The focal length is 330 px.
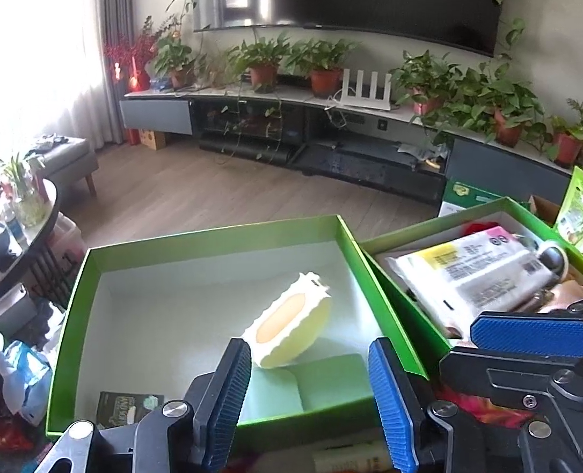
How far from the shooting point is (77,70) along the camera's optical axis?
1.687 m

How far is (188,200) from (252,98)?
0.563 metres

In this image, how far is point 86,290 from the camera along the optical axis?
27.4 cm

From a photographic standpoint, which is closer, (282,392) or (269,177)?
(282,392)

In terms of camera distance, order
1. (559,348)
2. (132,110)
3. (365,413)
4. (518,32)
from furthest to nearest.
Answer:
1. (132,110)
2. (518,32)
3. (365,413)
4. (559,348)

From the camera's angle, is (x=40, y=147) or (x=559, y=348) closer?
(x=559, y=348)

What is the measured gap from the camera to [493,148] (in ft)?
3.495

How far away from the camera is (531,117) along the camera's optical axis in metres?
0.901

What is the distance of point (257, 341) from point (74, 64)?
2.366 metres

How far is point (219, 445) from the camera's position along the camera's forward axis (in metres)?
0.070

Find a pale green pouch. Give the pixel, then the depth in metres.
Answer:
(304, 389), 0.238 metres

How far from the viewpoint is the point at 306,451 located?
0.204 m

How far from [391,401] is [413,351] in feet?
0.463

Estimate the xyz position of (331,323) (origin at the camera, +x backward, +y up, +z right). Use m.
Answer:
(-0.297, -0.079, 0.036)

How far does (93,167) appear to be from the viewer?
4.799ft

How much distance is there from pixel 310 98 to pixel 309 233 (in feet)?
4.045

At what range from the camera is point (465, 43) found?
1080 mm

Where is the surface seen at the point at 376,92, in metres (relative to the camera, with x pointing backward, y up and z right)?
(-1.359, 0.653, 0.367)
